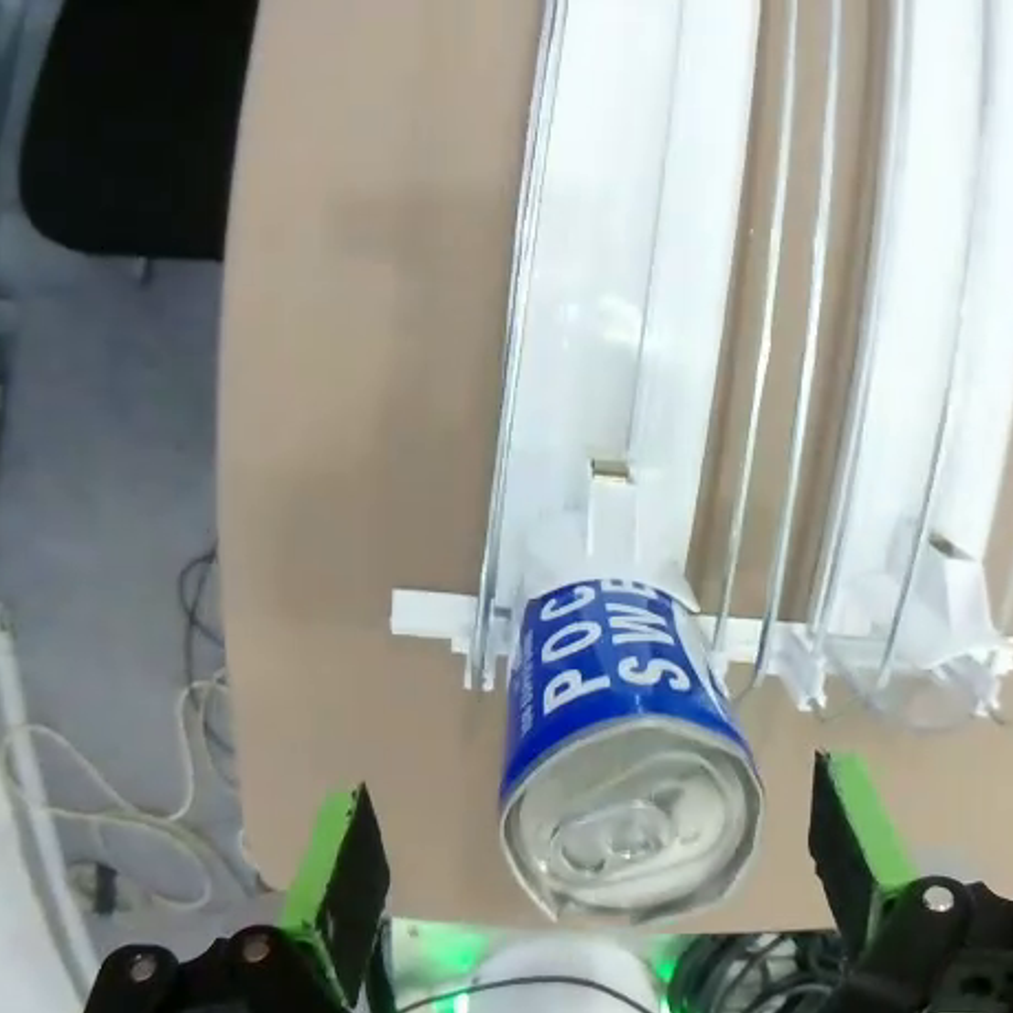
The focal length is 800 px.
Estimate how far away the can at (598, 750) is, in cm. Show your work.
Actual size ~ 4.7 cm
Edges: (507, 750), (749, 750)
Size in pixels = 749 - 507 = 242 px
Distance from the camera = focal length * actual size / size in pixels = 800 * 4.7 / 242 = 15.5 cm
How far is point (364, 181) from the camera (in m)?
0.24
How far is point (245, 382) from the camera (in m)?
0.26
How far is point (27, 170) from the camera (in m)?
0.66
